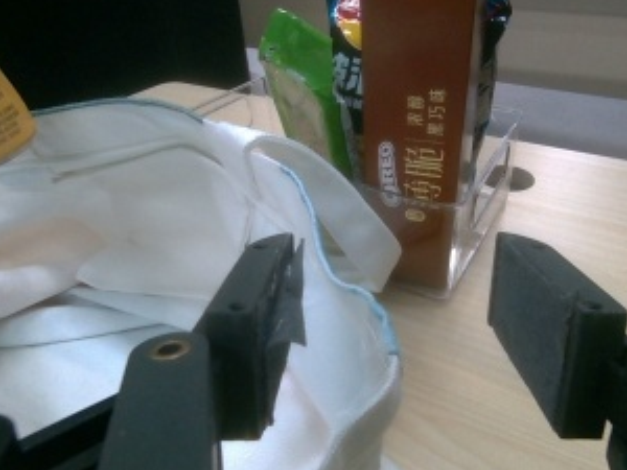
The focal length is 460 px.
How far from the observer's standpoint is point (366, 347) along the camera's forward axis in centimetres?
12.9

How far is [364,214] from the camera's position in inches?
8.21

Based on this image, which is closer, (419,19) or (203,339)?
(203,339)

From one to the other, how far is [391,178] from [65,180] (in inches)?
7.65

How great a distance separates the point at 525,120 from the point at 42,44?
174.8 centimetres

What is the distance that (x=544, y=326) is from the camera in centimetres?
7.6

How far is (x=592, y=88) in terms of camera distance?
128.6 centimetres

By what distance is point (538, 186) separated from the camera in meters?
0.39

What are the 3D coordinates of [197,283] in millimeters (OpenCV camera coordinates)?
(-73, 31, 296)

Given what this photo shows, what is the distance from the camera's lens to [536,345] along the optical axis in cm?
7.9

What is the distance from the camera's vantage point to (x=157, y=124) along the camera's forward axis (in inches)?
8.94

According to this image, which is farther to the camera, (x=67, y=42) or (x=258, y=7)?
(x=258, y=7)

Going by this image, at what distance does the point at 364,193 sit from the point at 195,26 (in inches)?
54.51

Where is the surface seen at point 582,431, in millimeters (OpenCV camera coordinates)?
(45, 33, 72)

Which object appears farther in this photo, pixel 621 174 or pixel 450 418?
pixel 621 174

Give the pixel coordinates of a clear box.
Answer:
[479, 209]

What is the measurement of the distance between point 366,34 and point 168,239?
0.17 m

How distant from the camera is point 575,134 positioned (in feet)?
5.76
